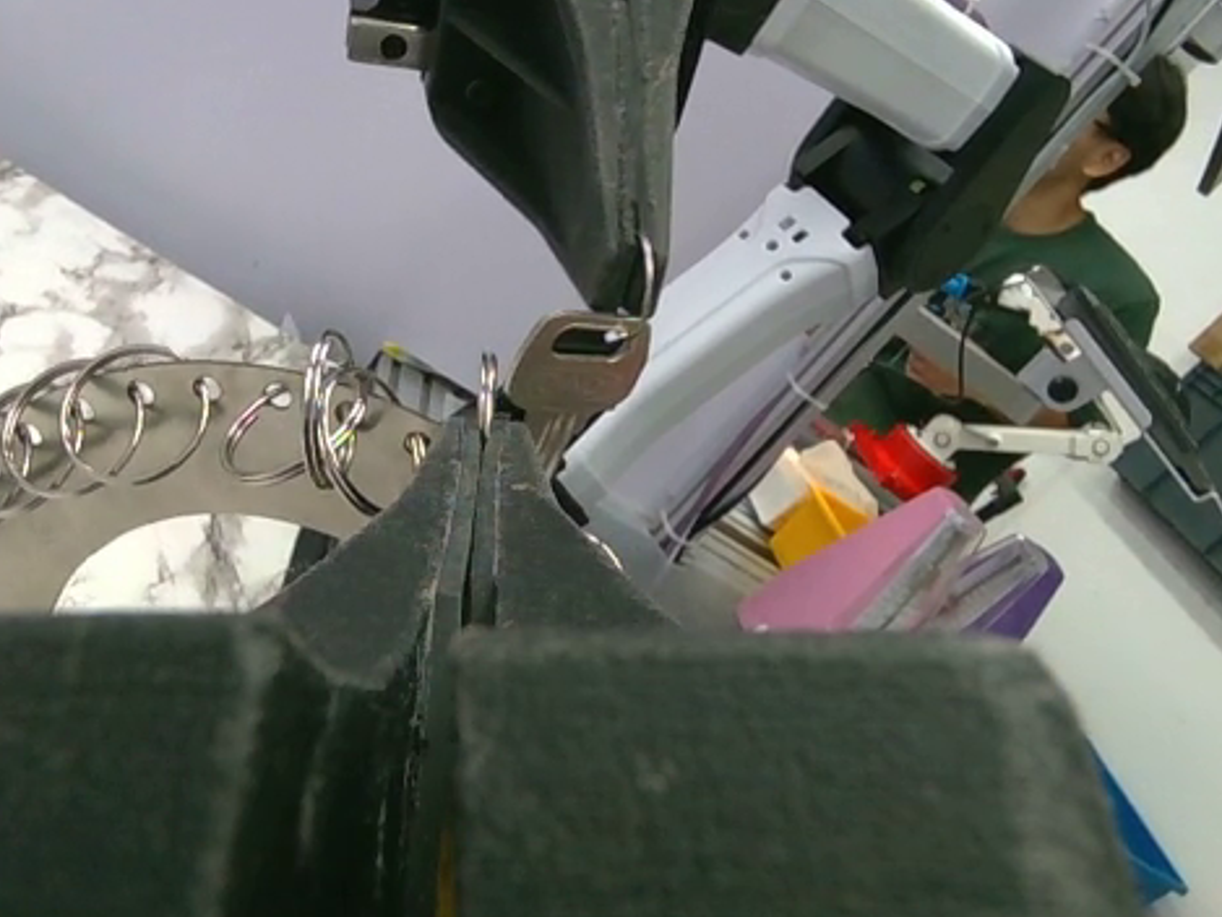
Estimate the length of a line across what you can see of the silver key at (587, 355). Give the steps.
Physical size ≈ 2.4 cm
Edge pixels: (522, 406), (636, 319)
Size in the image = √((636 − 522)² + (406 − 319)²) = 143 px
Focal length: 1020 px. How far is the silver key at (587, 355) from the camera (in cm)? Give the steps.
Depth = focal length × physical size ÷ size in the image = 1020 × 2.4 ÷ 143 = 17.1 cm
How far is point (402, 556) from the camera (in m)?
0.09
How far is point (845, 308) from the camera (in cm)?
52.3
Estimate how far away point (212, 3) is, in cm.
72.2
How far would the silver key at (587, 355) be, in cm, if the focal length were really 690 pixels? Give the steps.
Depth = focal length × physical size ÷ size in the image = 690 × 2.4 ÷ 143 = 11.6 cm
